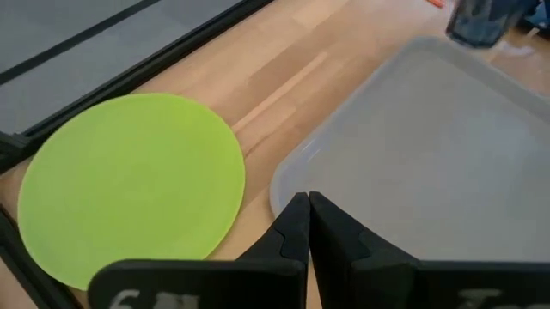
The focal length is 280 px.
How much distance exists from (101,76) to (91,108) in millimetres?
1278

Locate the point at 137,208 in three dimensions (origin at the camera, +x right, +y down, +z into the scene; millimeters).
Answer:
(-167, 60, 329)

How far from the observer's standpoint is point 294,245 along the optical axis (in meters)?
0.07

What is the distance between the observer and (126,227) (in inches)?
12.53

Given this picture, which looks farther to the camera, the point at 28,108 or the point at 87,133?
the point at 28,108

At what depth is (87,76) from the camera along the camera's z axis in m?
1.40

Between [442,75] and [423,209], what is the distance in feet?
0.86

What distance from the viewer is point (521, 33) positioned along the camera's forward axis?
22.45 inches

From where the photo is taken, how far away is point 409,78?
0.47 metres

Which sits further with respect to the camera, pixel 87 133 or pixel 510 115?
pixel 510 115

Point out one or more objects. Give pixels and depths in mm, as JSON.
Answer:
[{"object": "plate", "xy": [130, 189], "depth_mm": 338}]

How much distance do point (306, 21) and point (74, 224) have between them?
0.48 meters

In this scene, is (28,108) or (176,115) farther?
(28,108)

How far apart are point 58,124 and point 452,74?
0.62 meters

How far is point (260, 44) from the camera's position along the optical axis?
472 millimetres

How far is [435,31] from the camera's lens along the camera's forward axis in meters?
0.54

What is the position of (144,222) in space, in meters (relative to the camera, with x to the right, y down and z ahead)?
(-0.155, 0.076, 0.323)

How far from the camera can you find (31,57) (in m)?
1.41
